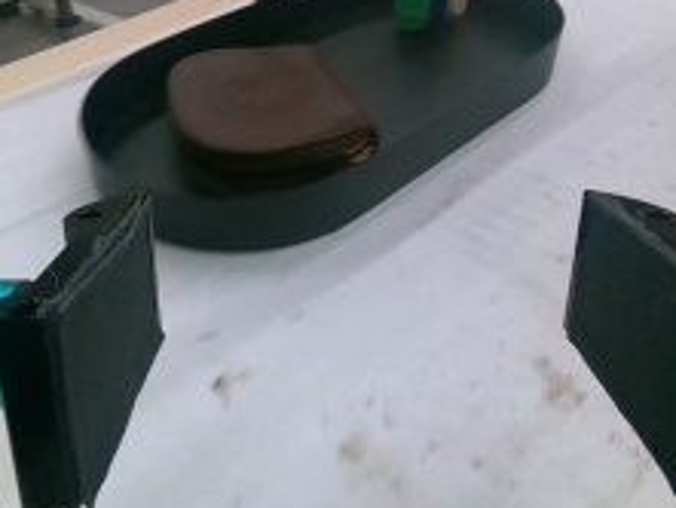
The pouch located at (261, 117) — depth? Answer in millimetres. 293 mm from the camera.
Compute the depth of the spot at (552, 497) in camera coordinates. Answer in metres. Somewhere near 0.205 m.
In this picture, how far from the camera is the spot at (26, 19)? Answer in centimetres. Its depth is about 189.3 cm.
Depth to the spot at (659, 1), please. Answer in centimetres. Maybe 46.7 cm.
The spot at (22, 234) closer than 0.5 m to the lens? Yes
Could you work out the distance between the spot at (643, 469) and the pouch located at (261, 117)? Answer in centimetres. 19.8 cm
